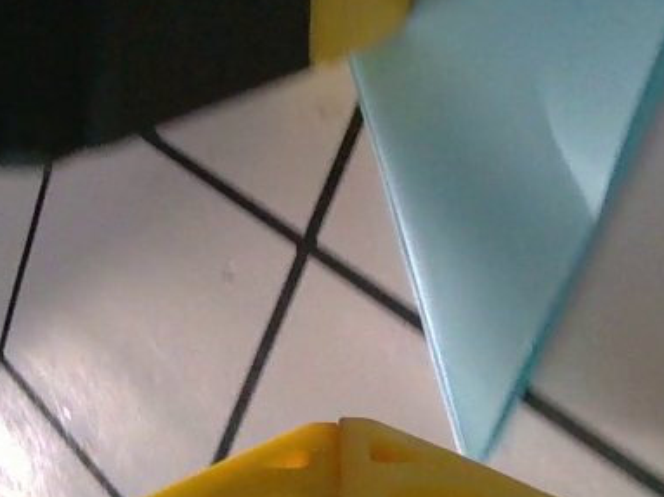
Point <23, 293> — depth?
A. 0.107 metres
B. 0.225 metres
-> B. 0.225 metres
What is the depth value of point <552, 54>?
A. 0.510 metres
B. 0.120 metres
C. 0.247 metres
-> B. 0.120 metres
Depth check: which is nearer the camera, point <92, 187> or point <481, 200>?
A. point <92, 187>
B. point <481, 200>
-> B. point <481, 200>
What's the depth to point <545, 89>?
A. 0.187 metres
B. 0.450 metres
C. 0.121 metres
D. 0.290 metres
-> C. 0.121 metres
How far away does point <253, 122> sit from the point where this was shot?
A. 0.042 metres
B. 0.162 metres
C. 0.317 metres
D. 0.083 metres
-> B. 0.162 metres
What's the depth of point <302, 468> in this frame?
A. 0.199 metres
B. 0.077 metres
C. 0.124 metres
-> B. 0.077 metres
